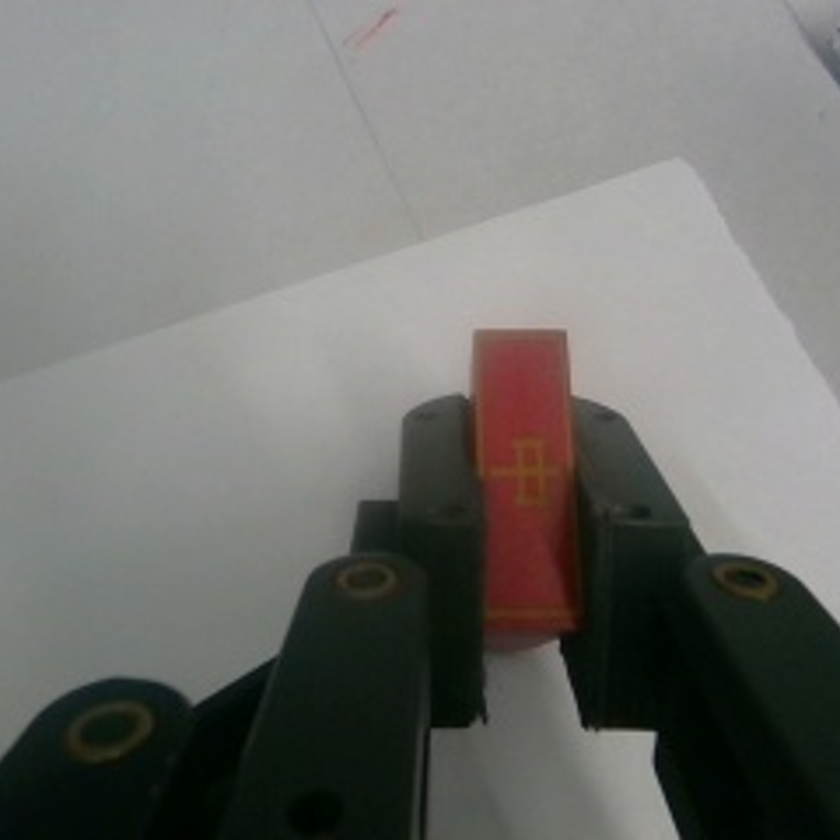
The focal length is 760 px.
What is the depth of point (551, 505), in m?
0.086
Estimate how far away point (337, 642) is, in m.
0.063
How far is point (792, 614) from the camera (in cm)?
6.6
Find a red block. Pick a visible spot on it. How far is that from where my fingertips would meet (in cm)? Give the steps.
Where the fingertips would meet: pixel (500, 463), depth ~ 11.2 cm
Red block: pixel (526, 481), depth ~ 8.8 cm
Forward = object depth - fingertip depth = 8.8 - 11.2 = -2.4 cm
Right of the fingertips ~ 0.1 cm
Down from the fingertips ~ 0.1 cm
Total distance = sqrt(forward**2 + right**2 + down**2) = sqrt((-2.4)**2 + 0.1**2 + 0.1**2) = 2.4 cm
